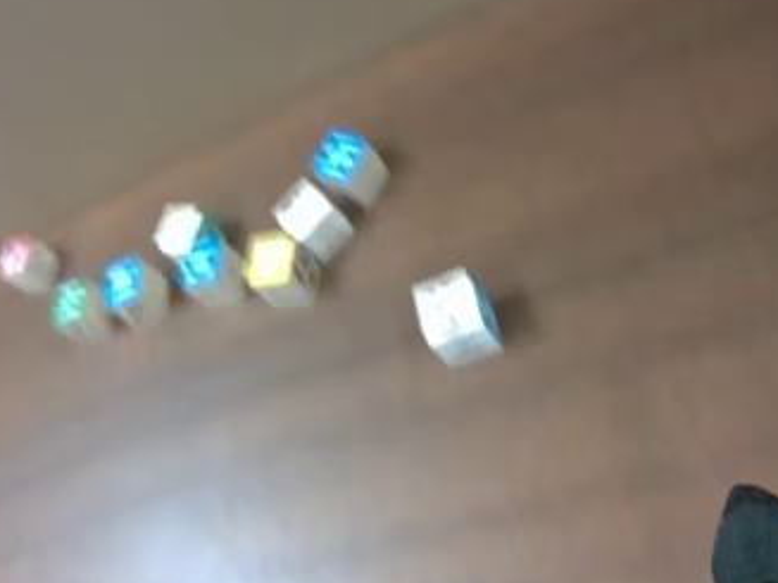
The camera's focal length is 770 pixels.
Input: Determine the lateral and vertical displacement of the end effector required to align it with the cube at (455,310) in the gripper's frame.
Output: 5.3 centimetres right, 12.2 centimetres down
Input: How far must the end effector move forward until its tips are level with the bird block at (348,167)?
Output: 38.0 centimetres
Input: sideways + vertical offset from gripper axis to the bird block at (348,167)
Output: 0.1 centimetres left, 8.7 centimetres down
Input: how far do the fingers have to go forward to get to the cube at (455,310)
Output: 26.5 centimetres
